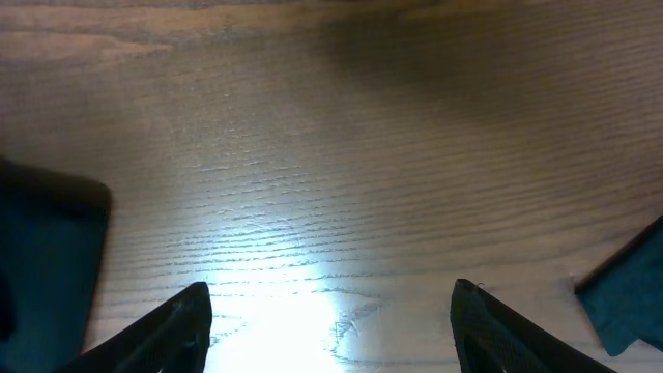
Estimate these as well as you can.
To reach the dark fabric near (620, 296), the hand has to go right.
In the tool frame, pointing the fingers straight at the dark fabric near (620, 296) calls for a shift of 199 mm right and 93 mm down.
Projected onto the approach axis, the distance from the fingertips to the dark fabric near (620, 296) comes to 105 mm.
